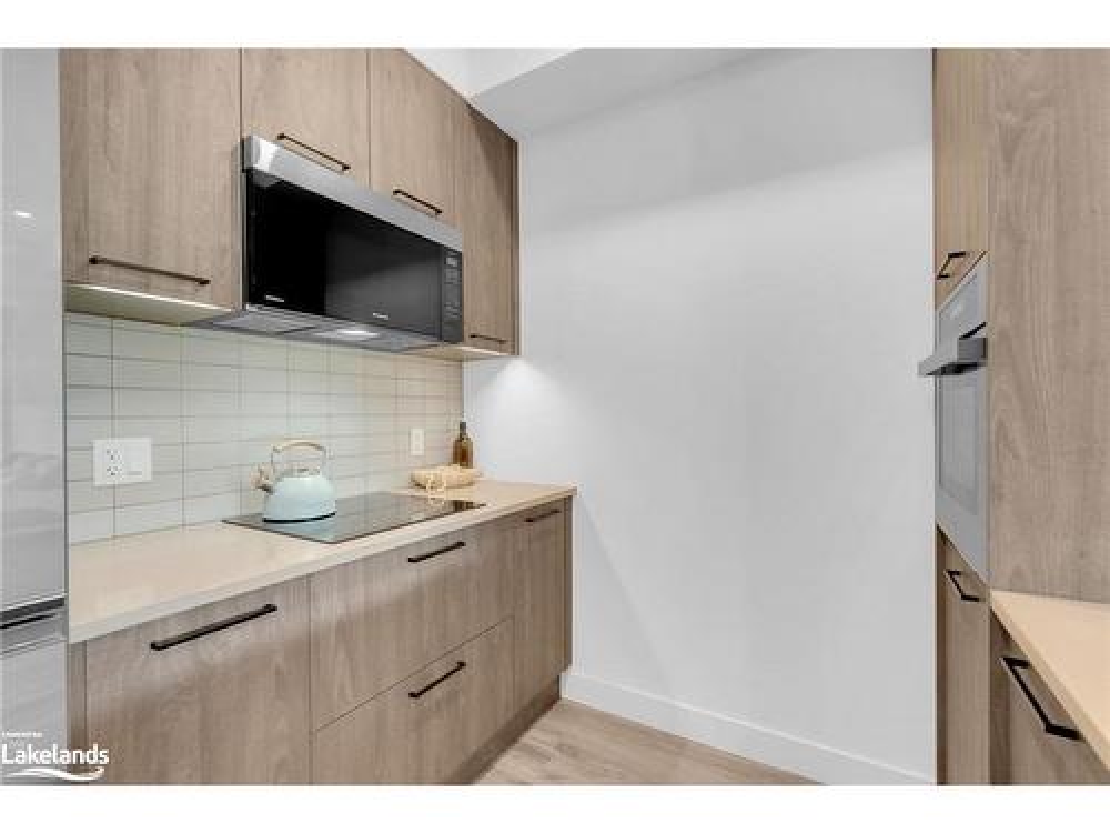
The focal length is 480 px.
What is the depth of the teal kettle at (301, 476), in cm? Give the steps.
Edges: (296, 439), (296, 522)
True size: about 23.0 cm
Size in the image = 522 - 439 = 83 px
Depth = focal length * true size / size in the image = 480 * 23.0 / 83 = 133.0 cm
